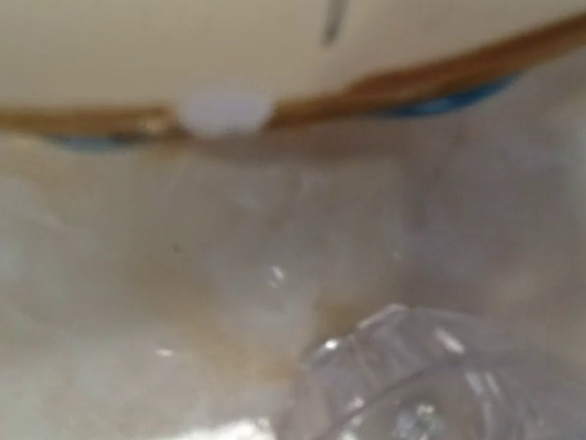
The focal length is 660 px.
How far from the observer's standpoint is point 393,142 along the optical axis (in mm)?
149

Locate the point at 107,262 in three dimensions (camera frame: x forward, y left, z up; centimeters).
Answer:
(14.8, 4.3, -1.0)

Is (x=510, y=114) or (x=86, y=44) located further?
(x=510, y=114)

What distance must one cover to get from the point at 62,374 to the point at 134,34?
0.102 meters

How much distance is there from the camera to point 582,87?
15.2 centimetres

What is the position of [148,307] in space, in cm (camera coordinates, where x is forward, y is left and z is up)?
(15.0, 3.4, -2.0)

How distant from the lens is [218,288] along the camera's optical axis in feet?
0.496

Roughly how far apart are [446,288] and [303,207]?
0.132ft

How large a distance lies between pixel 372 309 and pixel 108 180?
0.224 ft

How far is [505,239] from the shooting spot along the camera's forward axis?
0.156 meters

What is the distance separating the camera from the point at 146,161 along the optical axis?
145 millimetres

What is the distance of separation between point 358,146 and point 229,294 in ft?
0.148

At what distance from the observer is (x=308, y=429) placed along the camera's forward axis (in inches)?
6.24

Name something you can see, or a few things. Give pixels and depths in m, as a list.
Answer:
- cream bird-pattern plate [273, 1]: 0.076 m

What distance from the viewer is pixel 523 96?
150 millimetres

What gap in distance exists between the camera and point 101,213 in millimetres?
146

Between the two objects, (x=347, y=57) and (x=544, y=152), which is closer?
(x=347, y=57)
